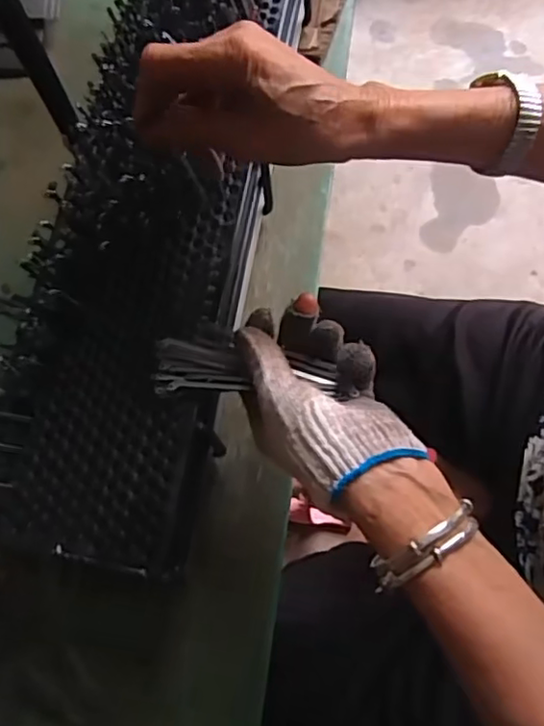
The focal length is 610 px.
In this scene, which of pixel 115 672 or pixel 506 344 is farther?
pixel 506 344

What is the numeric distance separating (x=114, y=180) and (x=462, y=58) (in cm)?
116.4

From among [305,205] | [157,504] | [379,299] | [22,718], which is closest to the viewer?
[157,504]

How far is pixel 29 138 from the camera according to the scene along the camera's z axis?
601 millimetres

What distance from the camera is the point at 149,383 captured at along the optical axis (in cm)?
39.8

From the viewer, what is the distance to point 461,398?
0.545m

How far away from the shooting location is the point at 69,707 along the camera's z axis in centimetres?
43.0

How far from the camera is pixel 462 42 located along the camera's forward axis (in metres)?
1.314

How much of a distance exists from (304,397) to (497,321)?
0.986 feet

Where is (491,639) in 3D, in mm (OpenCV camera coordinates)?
(101, 127, 290)

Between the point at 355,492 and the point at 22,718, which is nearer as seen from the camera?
the point at 355,492

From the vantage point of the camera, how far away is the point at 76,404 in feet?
1.321

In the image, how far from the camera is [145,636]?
0.447 meters

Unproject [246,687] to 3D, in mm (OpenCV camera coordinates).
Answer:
(-19, 227, 437)

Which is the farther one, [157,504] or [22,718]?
[22,718]

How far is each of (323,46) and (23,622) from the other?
56.6 cm

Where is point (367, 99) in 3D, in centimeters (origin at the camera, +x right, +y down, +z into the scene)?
(5.3, -14.8, 33.4)

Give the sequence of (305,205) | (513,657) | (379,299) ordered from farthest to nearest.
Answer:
(379,299) > (305,205) > (513,657)

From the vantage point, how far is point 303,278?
0.527m

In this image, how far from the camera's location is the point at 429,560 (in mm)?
299

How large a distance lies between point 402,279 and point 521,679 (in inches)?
36.00

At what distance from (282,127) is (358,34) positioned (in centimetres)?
120.5

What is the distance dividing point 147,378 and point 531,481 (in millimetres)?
309
